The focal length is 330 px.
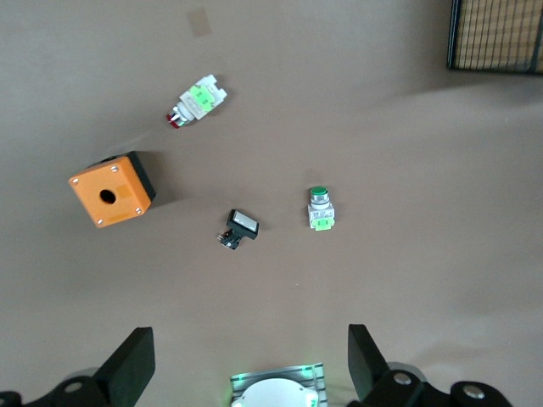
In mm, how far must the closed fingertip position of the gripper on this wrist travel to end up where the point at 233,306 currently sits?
462

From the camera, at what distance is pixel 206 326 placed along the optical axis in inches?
24.52

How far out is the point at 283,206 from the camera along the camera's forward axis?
1.721ft

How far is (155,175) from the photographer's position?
1.612ft

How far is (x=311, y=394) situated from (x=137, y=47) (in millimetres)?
711

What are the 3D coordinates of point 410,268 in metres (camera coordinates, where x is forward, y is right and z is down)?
(0.591, 0.245, 0.110)

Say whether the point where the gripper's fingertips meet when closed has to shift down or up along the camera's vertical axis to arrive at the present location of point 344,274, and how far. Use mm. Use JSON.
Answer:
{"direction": "down", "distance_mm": 58}

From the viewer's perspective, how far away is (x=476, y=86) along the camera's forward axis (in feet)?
1.51

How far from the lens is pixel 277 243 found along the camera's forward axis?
554 millimetres

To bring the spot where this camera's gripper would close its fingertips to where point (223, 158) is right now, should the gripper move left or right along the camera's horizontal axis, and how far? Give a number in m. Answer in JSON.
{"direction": "left", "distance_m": 0.064}

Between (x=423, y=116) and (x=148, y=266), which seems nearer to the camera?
(x=423, y=116)

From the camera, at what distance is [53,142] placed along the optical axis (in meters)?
0.46

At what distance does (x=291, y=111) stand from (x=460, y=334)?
0.57 meters

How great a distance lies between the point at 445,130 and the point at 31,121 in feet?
1.93

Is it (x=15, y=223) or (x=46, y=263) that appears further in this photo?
(x=46, y=263)

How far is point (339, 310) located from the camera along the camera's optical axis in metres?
0.62

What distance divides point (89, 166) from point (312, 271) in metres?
0.39

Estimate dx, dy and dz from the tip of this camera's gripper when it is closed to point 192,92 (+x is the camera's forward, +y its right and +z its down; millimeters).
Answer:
(254, -94, -208)

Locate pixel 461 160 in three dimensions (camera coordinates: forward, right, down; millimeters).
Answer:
(507, 290, -72)

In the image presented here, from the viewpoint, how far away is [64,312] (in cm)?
59.0

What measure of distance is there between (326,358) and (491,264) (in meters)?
0.37

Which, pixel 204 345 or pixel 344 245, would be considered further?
pixel 204 345

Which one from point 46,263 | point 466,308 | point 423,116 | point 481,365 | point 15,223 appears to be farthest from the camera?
point 481,365

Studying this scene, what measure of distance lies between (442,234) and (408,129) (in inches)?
7.99

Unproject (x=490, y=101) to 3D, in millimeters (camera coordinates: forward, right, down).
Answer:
(471, 313, -153)

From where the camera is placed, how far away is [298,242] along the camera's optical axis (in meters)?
0.56

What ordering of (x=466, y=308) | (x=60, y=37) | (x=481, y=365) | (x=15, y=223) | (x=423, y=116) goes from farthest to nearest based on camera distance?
1. (x=481, y=365)
2. (x=466, y=308)
3. (x=15, y=223)
4. (x=423, y=116)
5. (x=60, y=37)
